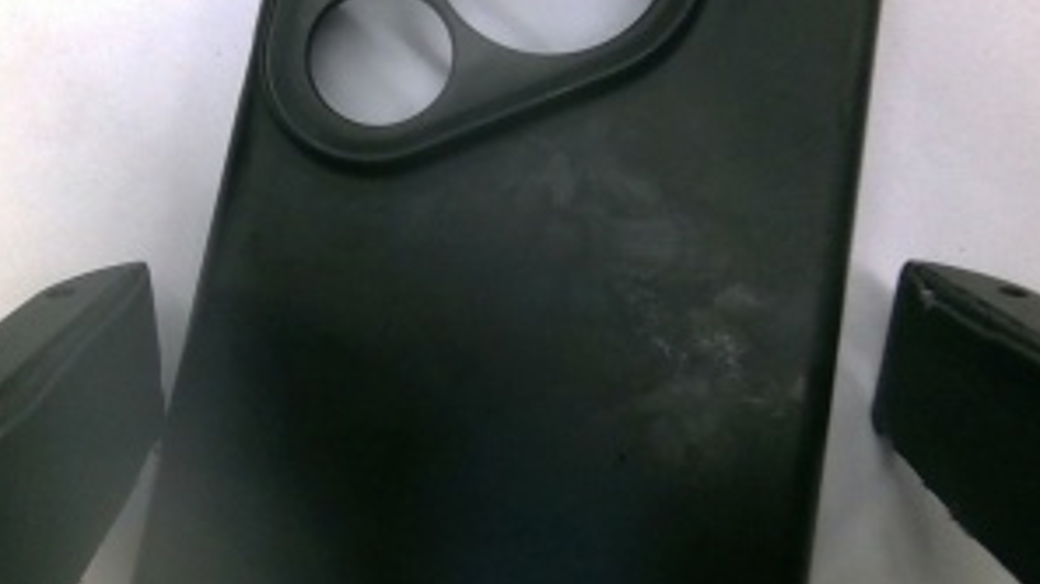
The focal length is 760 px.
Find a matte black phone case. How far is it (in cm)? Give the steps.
Location: (548, 347)
Endpoints: (220, 204), (842, 283)
Size in pixels = sqrt((842 - 220)**2 + (283 - 204)**2) = 627 px
Physical size ~ 7.0 cm
Distance from the camera = focal length * physical size / size in pixels = 760 * 7.0 / 627 = 8.5 cm
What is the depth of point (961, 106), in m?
0.101
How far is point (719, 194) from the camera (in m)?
0.091
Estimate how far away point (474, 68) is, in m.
0.094
